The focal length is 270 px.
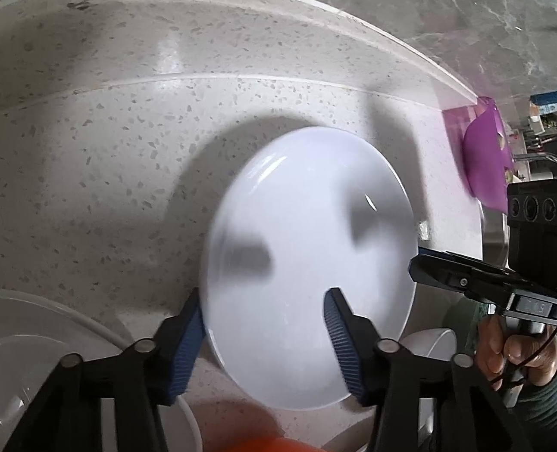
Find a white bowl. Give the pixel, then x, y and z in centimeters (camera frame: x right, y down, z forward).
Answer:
[430, 342], at (16.0, 12.0, 22.4)

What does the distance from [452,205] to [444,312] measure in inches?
7.40

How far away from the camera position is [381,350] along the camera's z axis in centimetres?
7.5

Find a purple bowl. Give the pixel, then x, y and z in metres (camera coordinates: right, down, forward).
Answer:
[487, 156], at (0.408, -0.137, 0.383)

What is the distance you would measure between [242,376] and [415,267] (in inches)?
6.19

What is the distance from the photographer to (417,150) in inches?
12.96

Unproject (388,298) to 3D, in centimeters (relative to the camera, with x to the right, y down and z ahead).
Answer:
(9.9, 6.5, 21.8)

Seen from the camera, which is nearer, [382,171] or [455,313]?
[382,171]

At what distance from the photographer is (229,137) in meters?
0.180

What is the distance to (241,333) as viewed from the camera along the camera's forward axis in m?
0.148

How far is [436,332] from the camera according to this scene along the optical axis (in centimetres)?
23.2

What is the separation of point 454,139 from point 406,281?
39.7 cm

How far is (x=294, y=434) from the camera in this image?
0.198 metres

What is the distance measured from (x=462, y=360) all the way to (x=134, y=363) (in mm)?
106

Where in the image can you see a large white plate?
(310, 265)

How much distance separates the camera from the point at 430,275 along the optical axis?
188 mm

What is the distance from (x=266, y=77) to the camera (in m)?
0.198

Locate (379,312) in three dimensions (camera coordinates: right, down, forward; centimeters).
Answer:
(8.9, 7.6, 21.3)
